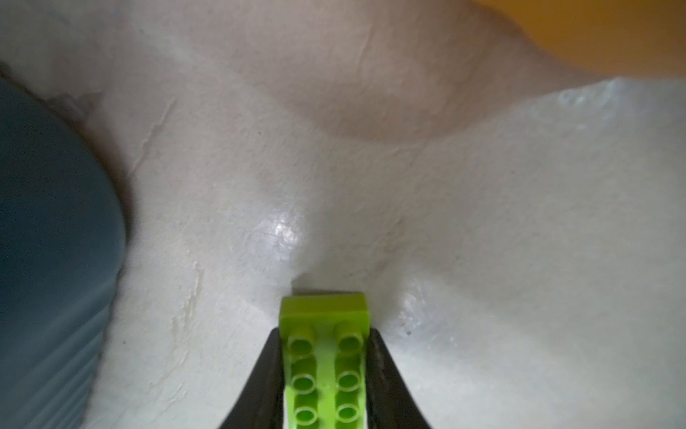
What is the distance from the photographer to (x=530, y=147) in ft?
0.23

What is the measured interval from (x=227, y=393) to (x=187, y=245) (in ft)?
0.25

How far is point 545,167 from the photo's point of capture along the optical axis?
72 mm

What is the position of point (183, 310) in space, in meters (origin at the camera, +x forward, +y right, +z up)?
(0.106, -0.065, -0.042)

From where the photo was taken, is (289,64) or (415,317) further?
(415,317)

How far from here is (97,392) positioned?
0.13m

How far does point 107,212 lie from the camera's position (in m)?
0.08

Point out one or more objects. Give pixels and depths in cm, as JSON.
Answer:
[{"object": "lime green brick", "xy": [324, 356], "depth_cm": 8.3}, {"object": "tabletop", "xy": [483, 222], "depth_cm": 8.0}]

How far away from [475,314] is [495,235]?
1.22 inches

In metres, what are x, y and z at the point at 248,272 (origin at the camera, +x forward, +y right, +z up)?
(0.096, -0.034, -0.024)

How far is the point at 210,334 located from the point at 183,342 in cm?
1.6

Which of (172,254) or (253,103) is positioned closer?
(253,103)

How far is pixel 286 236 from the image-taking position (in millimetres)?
89

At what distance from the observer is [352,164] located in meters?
0.08

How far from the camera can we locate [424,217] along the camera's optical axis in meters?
0.08

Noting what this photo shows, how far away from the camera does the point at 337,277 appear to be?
0.303 feet

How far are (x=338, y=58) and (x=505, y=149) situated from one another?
5.6cm
